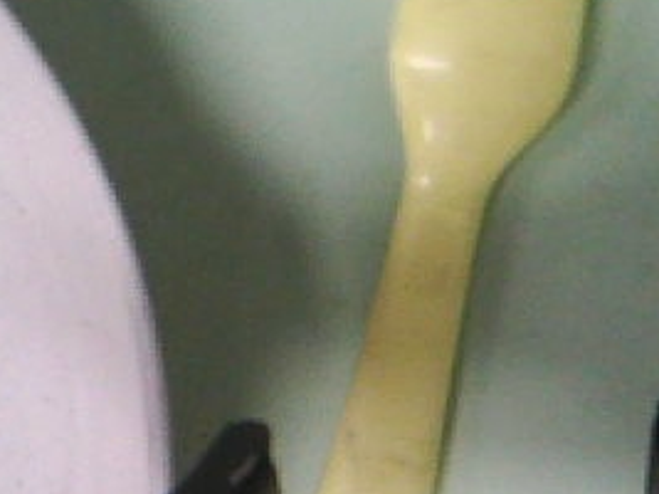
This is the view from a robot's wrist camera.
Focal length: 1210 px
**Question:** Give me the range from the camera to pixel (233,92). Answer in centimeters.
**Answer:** 18.0 centimeters.

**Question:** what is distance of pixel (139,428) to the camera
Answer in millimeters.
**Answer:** 160 millimeters.

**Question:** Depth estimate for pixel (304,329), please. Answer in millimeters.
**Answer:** 182 millimeters.

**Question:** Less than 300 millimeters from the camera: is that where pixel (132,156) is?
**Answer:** Yes.

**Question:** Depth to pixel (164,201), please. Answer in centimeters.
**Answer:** 18.2 centimeters.

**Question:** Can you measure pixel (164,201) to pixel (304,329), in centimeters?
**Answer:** 2.8 centimeters.

